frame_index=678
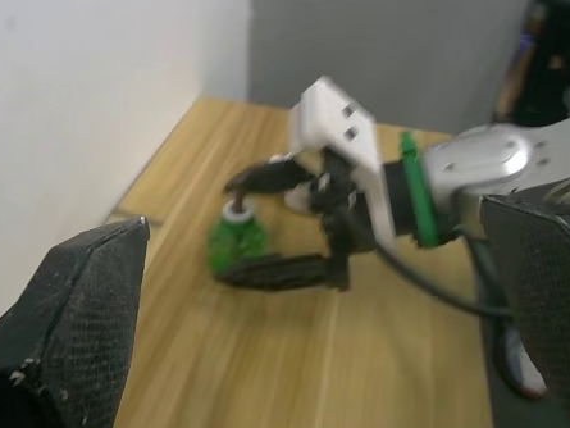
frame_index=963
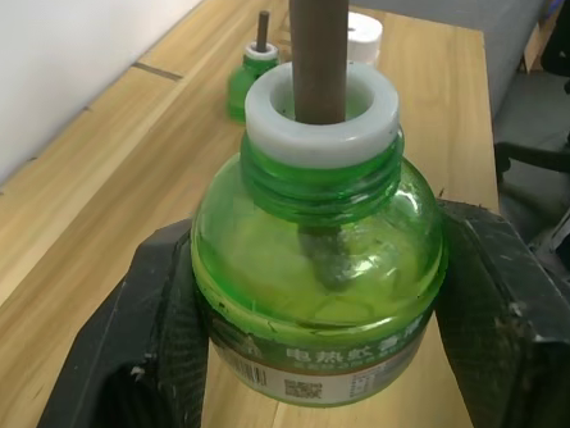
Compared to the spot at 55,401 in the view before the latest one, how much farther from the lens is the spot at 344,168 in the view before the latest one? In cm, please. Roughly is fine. 23 centimetres.
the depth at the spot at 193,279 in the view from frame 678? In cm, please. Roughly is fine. 40 centimetres.
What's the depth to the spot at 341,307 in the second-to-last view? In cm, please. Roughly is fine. 38 centimetres.
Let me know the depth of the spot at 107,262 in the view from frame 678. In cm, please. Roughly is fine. 8 centimetres.
